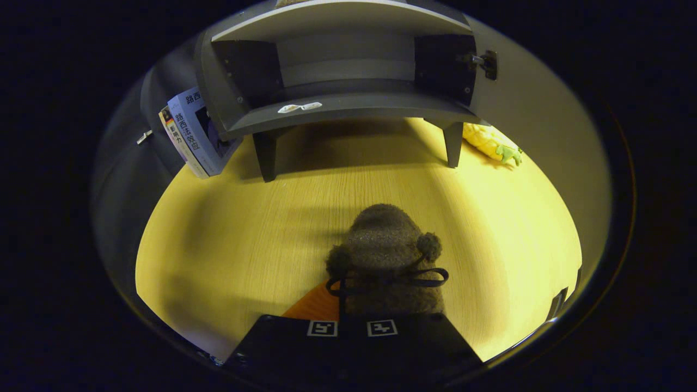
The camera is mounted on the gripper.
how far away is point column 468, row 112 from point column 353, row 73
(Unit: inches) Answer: 11.7 inches
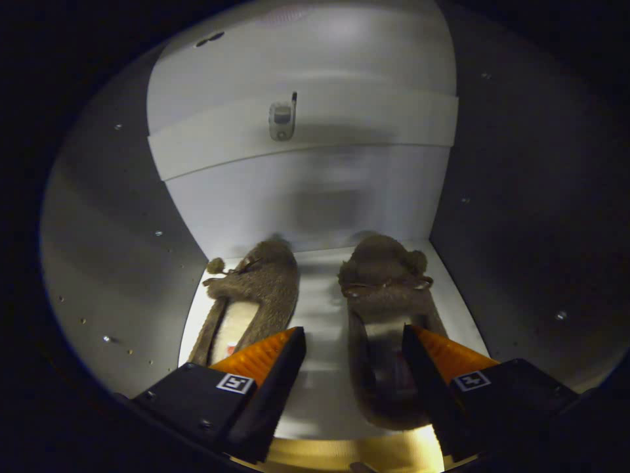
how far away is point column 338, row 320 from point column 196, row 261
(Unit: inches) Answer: 9.0 inches
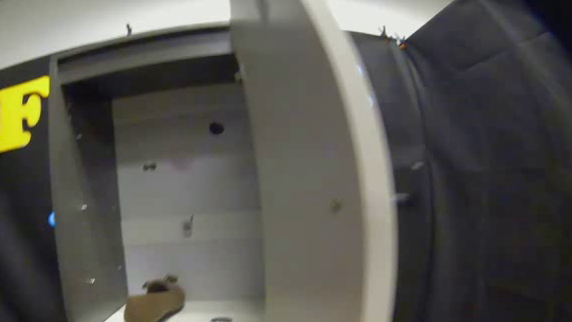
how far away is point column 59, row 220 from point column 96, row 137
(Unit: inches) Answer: 11.2 inches
